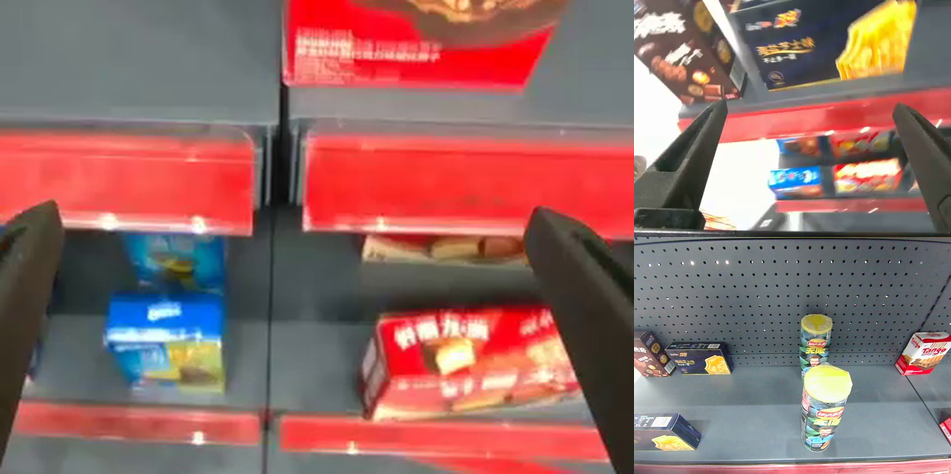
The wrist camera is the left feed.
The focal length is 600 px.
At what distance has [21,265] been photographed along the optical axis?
0.308 feet

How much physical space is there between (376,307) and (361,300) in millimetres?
17

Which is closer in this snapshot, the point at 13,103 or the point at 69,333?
the point at 13,103

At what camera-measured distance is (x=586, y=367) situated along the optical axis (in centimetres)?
10.7

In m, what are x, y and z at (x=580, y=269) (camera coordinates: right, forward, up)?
(0.045, 0.108, -0.006)

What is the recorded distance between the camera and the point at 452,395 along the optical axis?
1.746 feet

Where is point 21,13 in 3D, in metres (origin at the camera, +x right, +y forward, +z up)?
(-0.134, 0.259, 0.102)

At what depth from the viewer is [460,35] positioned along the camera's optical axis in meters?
0.224

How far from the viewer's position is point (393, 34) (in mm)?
222

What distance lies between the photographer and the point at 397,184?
243 mm

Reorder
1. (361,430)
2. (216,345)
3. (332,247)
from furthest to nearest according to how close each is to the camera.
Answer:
(332,247), (361,430), (216,345)

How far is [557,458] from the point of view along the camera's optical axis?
2.008 feet

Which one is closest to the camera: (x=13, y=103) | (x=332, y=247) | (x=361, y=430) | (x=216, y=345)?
(x=13, y=103)

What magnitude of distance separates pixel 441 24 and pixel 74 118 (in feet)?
0.470

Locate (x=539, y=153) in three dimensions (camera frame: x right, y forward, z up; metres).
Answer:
(0.085, 0.241, 0.032)

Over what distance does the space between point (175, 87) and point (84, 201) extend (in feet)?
0.198

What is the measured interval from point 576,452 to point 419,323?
0.218m

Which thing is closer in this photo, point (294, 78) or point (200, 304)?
point (294, 78)

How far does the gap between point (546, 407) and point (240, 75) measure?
486 millimetres

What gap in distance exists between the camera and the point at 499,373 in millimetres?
509

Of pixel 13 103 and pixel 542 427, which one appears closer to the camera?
pixel 13 103

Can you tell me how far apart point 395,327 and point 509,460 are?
205mm

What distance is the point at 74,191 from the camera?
0.237 metres
